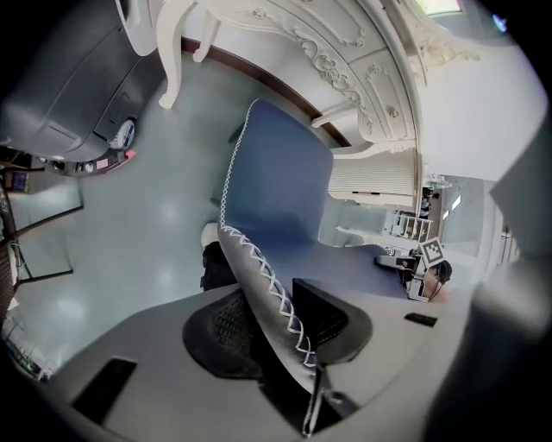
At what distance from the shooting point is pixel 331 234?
54.68 inches

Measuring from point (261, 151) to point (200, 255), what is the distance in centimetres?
66.4

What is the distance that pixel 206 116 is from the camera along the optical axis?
54.7 cm

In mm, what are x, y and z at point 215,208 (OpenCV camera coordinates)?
(-332, -62, 686)

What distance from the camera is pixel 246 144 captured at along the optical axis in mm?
299

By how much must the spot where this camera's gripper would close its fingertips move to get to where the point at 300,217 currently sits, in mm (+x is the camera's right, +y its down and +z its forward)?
(78, -62, 316)

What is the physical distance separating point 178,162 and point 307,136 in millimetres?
613

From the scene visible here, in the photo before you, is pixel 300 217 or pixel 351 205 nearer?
pixel 300 217

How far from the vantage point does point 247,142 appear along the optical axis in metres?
0.299

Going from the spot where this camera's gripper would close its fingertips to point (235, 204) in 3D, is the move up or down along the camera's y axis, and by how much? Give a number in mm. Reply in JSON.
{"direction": "up", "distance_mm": 91}

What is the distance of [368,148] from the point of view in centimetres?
52.7

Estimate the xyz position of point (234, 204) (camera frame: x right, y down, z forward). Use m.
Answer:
(-0.100, -0.038, 0.310)

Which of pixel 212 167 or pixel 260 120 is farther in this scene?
pixel 212 167

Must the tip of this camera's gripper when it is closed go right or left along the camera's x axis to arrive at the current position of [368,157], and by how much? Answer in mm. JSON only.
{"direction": "right", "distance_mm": 666}

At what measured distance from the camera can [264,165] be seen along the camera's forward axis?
33.2cm

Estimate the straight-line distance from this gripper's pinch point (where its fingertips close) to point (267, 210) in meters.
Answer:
0.260

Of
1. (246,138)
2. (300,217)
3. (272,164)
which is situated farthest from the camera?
(300,217)

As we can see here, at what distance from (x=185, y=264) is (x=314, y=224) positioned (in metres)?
0.726

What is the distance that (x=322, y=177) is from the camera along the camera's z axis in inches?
17.86

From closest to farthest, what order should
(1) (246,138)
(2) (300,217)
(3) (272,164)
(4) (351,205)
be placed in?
1. (1) (246,138)
2. (3) (272,164)
3. (2) (300,217)
4. (4) (351,205)

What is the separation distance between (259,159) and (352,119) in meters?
1.051

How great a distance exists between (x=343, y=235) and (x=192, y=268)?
5.367 feet

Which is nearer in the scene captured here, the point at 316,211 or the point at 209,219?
the point at 316,211

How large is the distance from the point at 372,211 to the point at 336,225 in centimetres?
122.1

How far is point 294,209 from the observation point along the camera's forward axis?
0.409 meters

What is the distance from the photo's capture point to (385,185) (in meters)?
0.696

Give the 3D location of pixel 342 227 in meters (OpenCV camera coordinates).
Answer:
(0.847, 0.099, 1.505)
